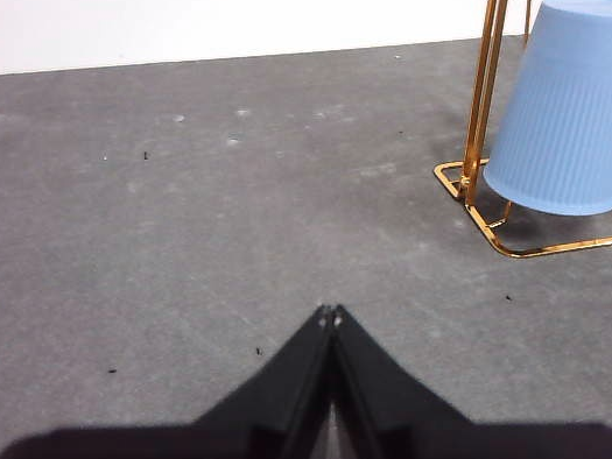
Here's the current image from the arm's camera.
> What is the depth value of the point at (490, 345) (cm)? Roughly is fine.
28 centimeters
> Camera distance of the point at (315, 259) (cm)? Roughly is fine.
35 centimeters
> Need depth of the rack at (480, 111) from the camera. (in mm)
351 millimeters
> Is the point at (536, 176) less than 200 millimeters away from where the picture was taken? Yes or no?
No
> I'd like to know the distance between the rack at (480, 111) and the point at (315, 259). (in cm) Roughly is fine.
15 centimeters
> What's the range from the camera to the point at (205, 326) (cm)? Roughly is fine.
30 centimeters
